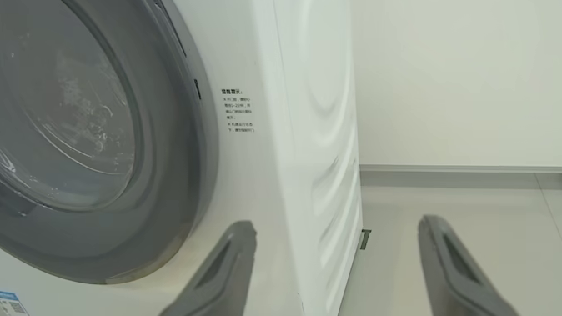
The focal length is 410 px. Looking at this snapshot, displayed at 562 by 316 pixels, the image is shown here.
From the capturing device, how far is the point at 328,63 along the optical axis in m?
0.61

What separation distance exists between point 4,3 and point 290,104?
0.35 m

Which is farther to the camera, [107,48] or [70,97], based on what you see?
[70,97]

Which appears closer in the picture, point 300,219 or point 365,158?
point 300,219

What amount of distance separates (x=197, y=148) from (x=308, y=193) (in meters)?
0.17

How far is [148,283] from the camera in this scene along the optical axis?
619 mm

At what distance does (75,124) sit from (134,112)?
19.4 cm

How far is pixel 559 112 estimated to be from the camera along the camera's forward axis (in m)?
0.93

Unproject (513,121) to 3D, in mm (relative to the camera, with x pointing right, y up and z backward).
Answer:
(574, 93, -972)

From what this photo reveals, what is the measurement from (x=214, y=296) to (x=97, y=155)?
0.59 meters

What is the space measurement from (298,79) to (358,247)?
0.55 meters

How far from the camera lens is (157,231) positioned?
0.50 m

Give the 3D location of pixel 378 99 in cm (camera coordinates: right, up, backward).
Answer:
(24.9, 15.0, -105.5)

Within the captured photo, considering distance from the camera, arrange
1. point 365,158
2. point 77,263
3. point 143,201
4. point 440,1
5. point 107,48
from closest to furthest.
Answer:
1. point 107,48
2. point 143,201
3. point 77,263
4. point 440,1
5. point 365,158

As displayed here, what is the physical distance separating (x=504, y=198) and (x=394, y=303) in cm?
48.8

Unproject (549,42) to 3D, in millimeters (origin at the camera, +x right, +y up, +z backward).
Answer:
(602, 264, -876)

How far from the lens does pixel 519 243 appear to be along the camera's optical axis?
2.798ft

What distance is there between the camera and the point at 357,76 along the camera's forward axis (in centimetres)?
104.4

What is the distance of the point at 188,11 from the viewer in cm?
41.5

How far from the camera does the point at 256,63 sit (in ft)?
1.36

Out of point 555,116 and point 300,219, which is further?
point 555,116

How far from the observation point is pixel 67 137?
63.6 cm

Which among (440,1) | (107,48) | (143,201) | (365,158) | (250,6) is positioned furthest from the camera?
(365,158)
